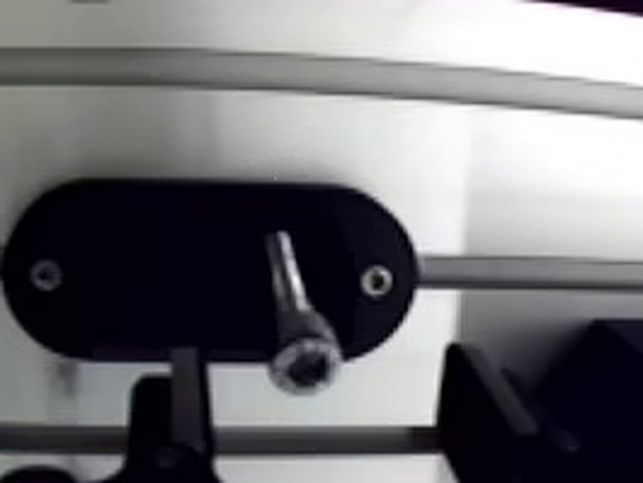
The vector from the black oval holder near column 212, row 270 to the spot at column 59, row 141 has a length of 49 mm.
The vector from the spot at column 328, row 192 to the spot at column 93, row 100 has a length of 62 mm.
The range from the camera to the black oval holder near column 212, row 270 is 225 mm.
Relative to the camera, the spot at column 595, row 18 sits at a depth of 242 mm.
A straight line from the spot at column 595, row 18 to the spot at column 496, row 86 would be 34 mm long.
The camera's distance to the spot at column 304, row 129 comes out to 234 mm.
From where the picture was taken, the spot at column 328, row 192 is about 233 mm away.
